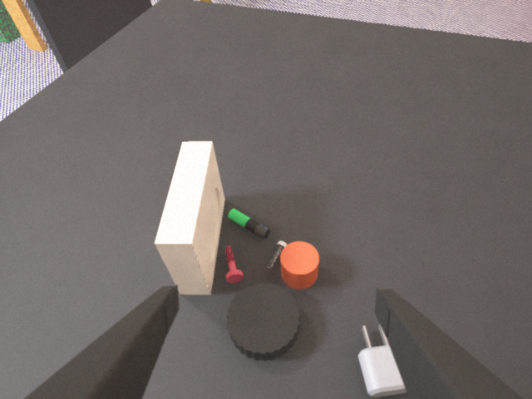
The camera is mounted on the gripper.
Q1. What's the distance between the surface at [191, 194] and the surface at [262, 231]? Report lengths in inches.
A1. 3.4

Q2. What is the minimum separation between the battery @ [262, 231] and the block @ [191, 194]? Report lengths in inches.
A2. 0.3

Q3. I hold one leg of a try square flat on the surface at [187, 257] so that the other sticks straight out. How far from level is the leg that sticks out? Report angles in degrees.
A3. 0

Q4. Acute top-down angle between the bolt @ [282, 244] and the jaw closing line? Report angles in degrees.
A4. 63

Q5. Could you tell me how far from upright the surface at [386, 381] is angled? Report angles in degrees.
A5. 90

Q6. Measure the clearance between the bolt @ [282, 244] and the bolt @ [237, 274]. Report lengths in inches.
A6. 0.8

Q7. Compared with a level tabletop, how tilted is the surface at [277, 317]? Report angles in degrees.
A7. 0

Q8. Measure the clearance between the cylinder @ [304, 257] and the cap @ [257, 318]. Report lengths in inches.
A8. 0.4

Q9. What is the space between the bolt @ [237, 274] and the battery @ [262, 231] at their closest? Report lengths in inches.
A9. 1.0

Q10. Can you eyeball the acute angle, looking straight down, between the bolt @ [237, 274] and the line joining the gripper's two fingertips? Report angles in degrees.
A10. 74

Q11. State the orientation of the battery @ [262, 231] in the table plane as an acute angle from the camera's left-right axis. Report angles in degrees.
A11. 38

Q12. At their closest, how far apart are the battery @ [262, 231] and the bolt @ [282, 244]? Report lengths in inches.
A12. 0.5

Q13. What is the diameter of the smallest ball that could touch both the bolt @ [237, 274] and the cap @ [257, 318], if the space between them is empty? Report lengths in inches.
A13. 0.6

